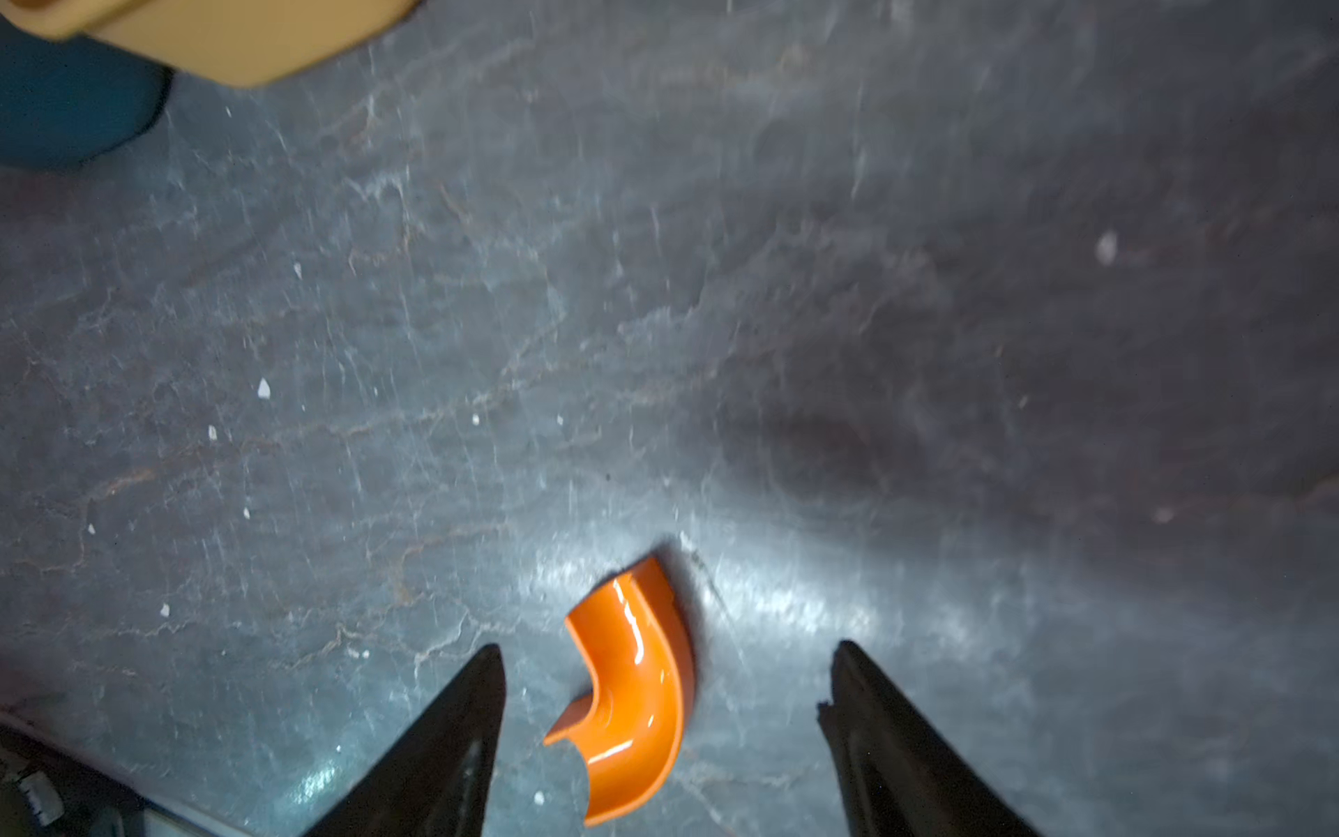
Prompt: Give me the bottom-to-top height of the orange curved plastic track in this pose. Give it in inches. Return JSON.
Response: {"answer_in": 0.8}

